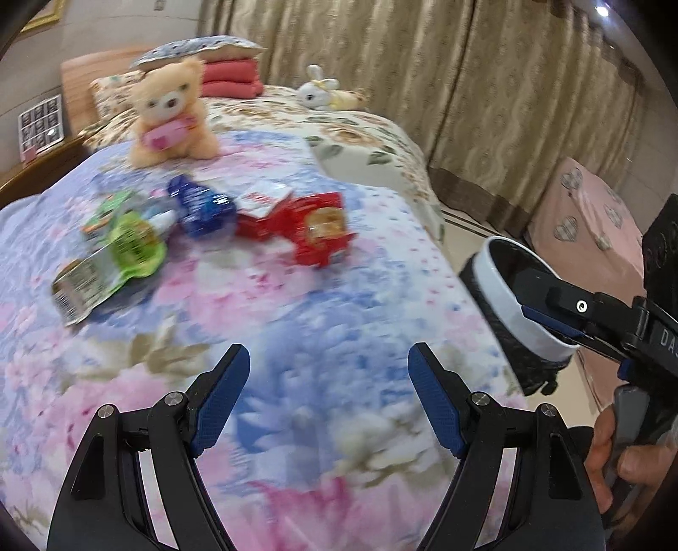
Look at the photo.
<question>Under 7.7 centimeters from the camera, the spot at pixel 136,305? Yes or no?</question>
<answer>no</answer>
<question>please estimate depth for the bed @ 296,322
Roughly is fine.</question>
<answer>Approximately 20 centimeters.</answer>
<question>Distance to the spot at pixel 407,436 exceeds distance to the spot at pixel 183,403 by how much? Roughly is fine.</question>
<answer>Roughly 8 centimeters farther from the camera.</answer>
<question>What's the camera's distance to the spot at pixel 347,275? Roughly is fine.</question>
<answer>Its depth is about 25 centimeters.</answer>
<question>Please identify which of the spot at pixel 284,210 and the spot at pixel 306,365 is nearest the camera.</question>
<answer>The spot at pixel 306,365 sits closer.</answer>
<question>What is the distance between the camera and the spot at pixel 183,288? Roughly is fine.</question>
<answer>20 centimeters.</answer>
